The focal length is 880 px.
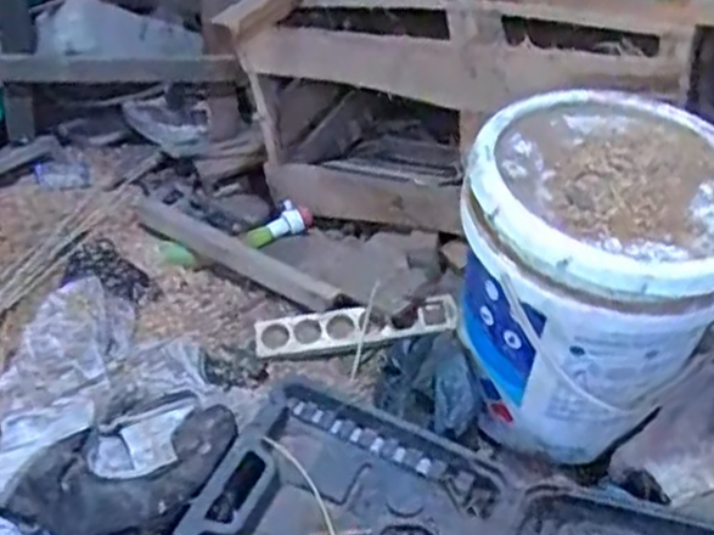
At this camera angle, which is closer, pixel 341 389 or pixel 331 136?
pixel 341 389

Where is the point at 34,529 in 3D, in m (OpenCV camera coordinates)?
(-0.310, 0.252, 0.861)

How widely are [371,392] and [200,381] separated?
0.713 ft

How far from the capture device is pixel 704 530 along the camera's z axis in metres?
0.85

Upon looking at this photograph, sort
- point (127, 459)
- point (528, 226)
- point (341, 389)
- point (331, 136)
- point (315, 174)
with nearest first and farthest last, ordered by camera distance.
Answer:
point (528, 226)
point (127, 459)
point (341, 389)
point (315, 174)
point (331, 136)

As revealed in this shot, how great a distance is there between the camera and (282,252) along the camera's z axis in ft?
4.48

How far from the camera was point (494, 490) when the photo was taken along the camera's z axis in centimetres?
94.2

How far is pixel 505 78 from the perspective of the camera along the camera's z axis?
110.8 centimetres

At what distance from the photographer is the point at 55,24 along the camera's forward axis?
144.3 cm

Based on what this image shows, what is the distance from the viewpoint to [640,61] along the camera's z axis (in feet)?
3.26

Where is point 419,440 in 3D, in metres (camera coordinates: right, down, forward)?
(0.070, 0.194, 0.985)

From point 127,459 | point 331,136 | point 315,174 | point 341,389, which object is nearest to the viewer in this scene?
point 127,459

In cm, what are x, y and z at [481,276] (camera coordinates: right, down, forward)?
(13.4, 1.0, 94.9)

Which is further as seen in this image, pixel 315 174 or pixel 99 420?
pixel 315 174

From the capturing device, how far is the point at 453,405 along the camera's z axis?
3.278 ft

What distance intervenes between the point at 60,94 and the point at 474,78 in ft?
2.50

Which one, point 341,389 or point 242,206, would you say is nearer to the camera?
point 341,389

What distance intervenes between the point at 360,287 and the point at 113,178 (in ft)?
1.51

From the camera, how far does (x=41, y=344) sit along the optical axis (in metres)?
1.08

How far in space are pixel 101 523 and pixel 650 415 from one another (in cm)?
60.0

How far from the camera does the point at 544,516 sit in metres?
0.92

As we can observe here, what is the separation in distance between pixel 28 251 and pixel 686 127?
33.90 inches

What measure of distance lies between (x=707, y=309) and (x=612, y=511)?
24.3 centimetres
